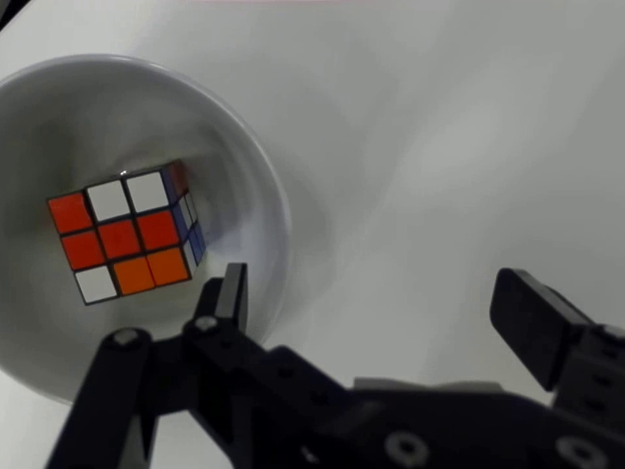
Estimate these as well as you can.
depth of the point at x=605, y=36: 26 cm
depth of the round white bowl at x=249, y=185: 24 cm
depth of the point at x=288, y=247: 20 cm
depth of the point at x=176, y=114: 23 cm
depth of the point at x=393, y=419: 8 cm
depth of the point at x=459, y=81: 26 cm
